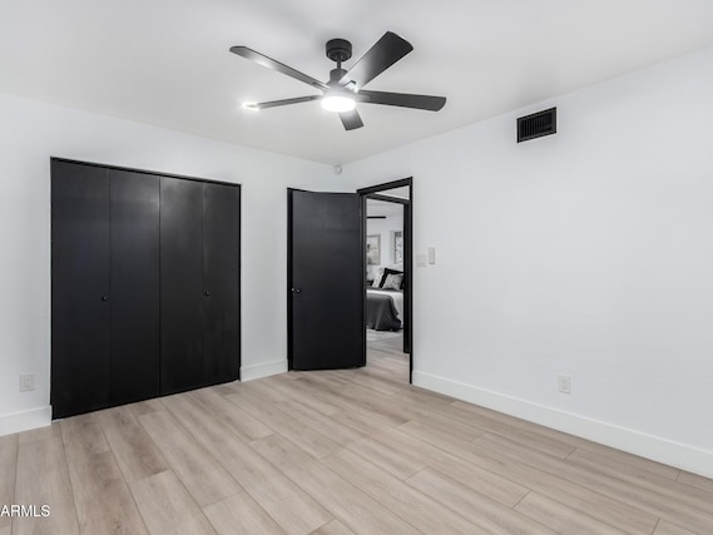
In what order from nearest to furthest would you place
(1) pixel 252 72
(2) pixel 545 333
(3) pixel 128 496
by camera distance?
(3) pixel 128 496, (1) pixel 252 72, (2) pixel 545 333

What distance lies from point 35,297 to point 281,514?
2.51 meters

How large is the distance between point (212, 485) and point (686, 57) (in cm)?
373

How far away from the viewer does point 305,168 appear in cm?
446

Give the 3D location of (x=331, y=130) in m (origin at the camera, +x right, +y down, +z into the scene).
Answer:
(-0.23, -1.28, 3.44)

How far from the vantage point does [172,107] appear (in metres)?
2.95

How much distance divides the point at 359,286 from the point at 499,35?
289 cm

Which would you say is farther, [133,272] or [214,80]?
[133,272]

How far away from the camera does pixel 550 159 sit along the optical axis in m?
2.78

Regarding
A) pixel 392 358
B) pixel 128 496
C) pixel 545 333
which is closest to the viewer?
pixel 128 496

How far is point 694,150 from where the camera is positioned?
215 centimetres

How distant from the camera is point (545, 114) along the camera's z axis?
2749 millimetres

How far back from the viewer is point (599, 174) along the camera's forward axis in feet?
8.28

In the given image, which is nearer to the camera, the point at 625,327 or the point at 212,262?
the point at 625,327

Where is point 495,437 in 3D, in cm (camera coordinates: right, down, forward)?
(99, 122, 260)

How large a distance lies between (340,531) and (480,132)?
3.08 m

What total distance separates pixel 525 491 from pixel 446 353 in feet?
5.08

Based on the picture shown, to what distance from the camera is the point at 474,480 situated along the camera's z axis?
209cm

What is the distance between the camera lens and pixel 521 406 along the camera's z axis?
2917 mm

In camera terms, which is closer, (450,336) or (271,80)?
(271,80)

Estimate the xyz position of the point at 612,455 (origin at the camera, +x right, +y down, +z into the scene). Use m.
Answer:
(1.65, 1.21, 2.34)

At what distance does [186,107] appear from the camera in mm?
2944

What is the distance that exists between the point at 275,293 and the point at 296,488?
7.92ft
